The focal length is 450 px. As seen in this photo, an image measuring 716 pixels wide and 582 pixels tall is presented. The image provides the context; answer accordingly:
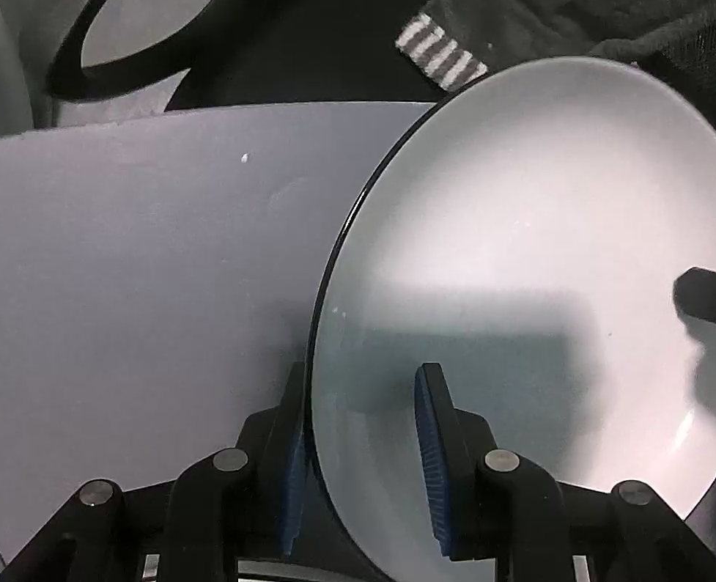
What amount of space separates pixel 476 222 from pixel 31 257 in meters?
0.142

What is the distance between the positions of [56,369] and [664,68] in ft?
1.656

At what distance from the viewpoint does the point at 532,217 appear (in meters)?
0.120

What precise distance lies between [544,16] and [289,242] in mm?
344

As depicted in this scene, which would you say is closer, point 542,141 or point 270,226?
point 542,141

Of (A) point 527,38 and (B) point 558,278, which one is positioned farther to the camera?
(A) point 527,38

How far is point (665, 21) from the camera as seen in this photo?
254mm

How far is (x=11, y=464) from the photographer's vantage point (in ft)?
0.414

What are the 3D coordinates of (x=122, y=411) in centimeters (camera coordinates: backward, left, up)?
(-13.3, 7.9, -4.1)

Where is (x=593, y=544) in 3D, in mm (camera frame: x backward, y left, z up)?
(-64, -42, -47)

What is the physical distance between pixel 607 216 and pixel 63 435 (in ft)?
0.647

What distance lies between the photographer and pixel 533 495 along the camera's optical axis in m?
0.066

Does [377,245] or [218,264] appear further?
[218,264]

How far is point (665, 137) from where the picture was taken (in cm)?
11.2

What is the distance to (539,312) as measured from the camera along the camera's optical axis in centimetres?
12.8

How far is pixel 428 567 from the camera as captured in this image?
0.112 meters

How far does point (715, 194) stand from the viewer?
11.6 cm

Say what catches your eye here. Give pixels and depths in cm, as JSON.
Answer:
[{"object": "plate", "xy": [536, 278], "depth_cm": 12.6}]
